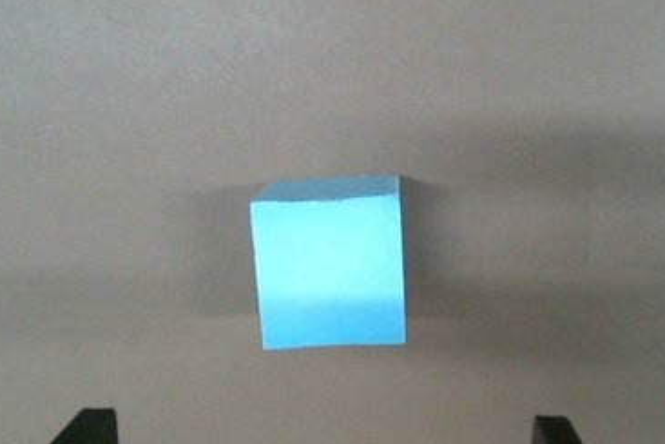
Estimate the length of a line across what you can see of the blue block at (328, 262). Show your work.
Real size ≈ 5.8 cm
Opposite edges: (253, 265), (404, 260)
Apparent size = sqrt((404 - 253)^2 + (265 - 260)^2) = 151 px
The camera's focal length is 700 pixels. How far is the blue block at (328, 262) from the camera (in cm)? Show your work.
Distance = focal length * real size / apparent size = 700 * 5.8 / 151 = 26.9 cm
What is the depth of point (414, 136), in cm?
32.5
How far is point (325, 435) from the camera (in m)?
0.347
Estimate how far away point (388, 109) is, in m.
0.324
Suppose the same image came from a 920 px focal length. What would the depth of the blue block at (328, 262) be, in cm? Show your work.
Distance = focal length * real size / apparent size = 920 * 5.8 / 151 = 35.3 cm
